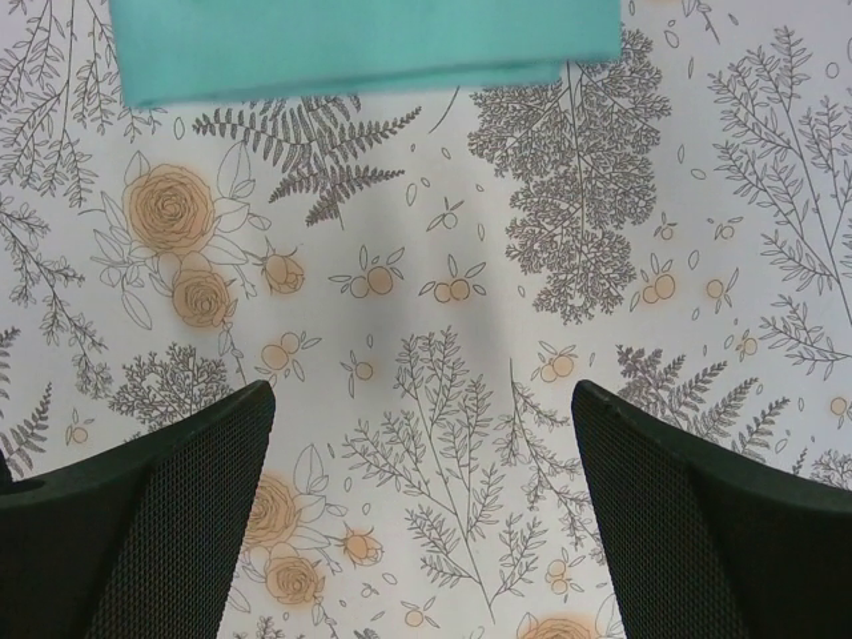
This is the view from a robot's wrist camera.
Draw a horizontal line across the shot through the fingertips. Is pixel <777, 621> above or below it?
below
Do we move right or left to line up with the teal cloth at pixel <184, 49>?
left
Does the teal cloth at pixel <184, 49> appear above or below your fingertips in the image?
above
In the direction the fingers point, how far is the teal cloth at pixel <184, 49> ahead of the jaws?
14.8 cm
